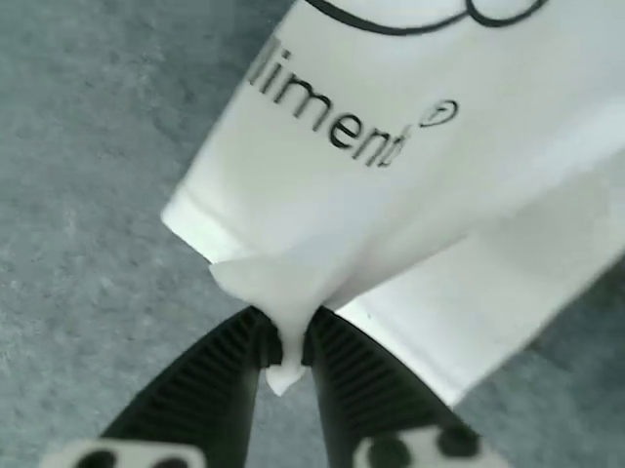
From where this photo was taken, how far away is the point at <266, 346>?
4.6 inches
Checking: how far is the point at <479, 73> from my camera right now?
5.7 inches
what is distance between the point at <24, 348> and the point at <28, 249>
2.3 inches
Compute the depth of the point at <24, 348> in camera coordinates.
9.3 inches
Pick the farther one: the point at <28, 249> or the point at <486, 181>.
The point at <28, 249>
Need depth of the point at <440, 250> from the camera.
6.3 inches
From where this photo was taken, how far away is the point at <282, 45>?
6.4 inches
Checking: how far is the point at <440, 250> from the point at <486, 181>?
1.1 inches
